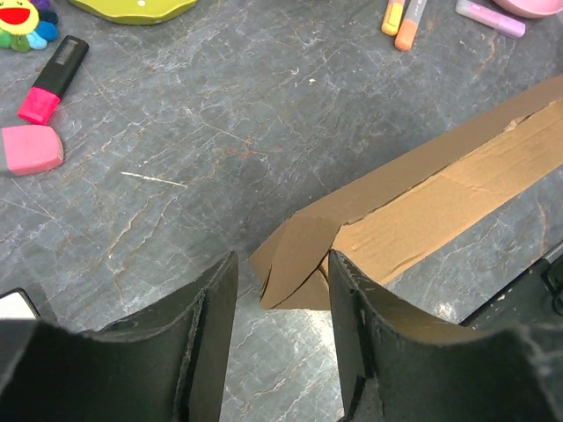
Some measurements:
Looking at the image, how far left or right of the fingertips is the pink eraser near [32, 149]? (in cm) Tell me briefly.
=> 23.6 centimeters left or so.
Looking at the image, how far left or right of the fingertips is the box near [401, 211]? (in cm) Tell me briefly.
=> 7.2 centimeters right or so.
What's the approach-axis offset to the pink eraser near [32, 149] from the fingertips? (in cm) Answer in a sentence.
=> It's 16.9 centimeters.
gripper pushed 4 centimeters where it points... still short of the box? (yes/no)
=> Yes.
